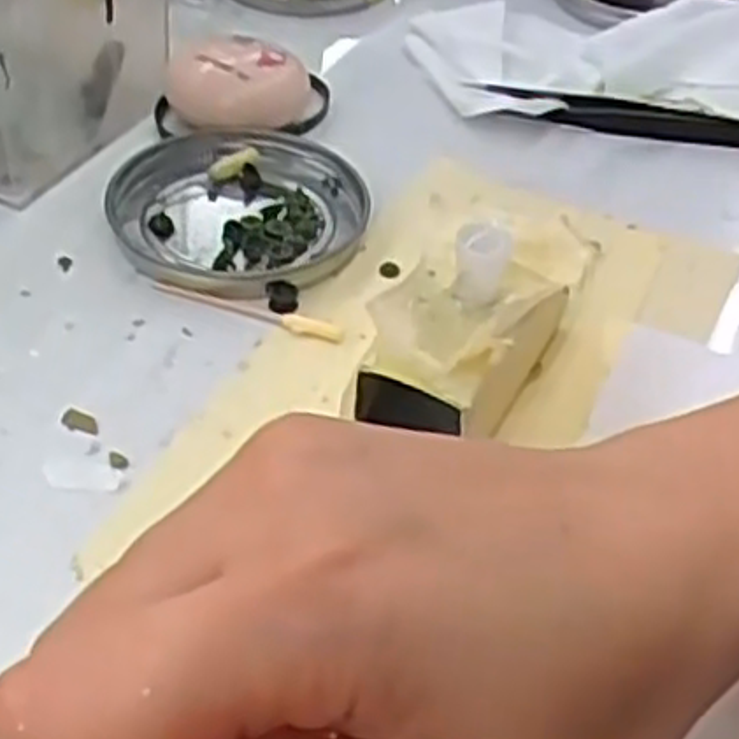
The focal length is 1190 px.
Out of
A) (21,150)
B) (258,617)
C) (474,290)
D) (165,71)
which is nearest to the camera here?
(258,617)

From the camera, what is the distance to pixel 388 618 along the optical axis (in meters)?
0.161

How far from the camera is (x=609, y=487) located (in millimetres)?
202

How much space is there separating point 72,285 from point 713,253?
20.1 cm

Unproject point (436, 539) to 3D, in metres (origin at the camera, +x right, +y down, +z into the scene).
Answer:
(0.010, 0.025, 0.172)

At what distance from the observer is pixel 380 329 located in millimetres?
281

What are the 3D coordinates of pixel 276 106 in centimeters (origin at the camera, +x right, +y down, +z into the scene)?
(-3.2, -9.0, 40.9)

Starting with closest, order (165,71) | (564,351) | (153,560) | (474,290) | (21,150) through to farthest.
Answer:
(153,560)
(474,290)
(564,351)
(21,150)
(165,71)

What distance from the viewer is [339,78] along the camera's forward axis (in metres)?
0.452

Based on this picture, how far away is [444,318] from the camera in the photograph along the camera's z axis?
298mm

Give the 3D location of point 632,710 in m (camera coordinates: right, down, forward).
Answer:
(0.040, 0.052, 0.182)

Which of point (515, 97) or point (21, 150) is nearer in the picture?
point (21, 150)

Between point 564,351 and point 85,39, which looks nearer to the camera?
point 564,351

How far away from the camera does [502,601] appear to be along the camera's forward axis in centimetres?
17.0

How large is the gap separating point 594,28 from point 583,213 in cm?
13.6

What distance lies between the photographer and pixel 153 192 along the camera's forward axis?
39.2 centimetres

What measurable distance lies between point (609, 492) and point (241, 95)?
0.802 ft

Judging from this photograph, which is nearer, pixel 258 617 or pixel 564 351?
pixel 258 617

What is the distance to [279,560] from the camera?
0.529 ft

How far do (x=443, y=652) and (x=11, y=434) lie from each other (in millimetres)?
174

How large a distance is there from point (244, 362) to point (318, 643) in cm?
17.6

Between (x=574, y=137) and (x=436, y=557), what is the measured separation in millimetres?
291

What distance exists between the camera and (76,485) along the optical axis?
0.291 m
